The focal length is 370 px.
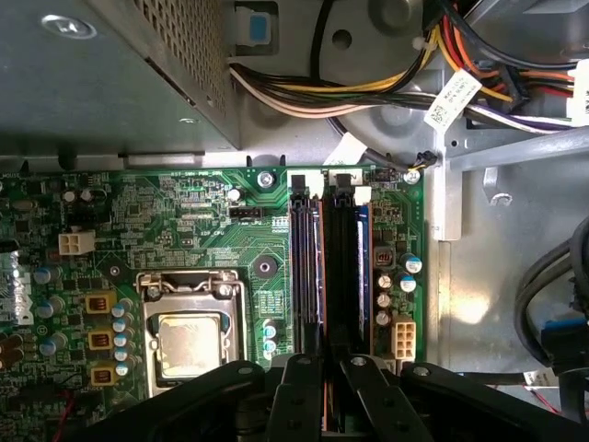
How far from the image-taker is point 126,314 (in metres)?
0.180

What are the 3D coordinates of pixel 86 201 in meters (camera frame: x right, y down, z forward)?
(-0.102, -0.012, 0.175)

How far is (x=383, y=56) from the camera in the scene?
0.185 metres

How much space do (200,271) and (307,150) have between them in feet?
0.266

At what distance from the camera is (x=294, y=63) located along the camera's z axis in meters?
0.183

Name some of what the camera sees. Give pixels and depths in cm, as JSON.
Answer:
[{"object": "green motherboard", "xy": [203, 216], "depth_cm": 17.9}, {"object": "processor socket", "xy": [189, 342], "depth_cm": 17.9}, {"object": "grey power-supply box", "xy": [102, 75], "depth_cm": 6.8}]

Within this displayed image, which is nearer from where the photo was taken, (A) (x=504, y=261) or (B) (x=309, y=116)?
(B) (x=309, y=116)

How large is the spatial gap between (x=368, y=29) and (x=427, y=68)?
36 mm

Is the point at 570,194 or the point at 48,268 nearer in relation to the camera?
the point at 48,268

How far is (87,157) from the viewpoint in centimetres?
18.3

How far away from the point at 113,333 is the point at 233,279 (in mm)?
64

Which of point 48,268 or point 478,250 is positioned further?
point 478,250

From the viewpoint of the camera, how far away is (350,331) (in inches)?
6.56

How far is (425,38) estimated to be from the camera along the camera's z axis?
0.517ft

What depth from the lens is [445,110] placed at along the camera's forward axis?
15.4 centimetres

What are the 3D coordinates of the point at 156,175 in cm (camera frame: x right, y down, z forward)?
(-6.8, -2.4, 17.7)

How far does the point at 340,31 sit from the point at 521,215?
5.49 inches

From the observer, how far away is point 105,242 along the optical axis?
179 millimetres
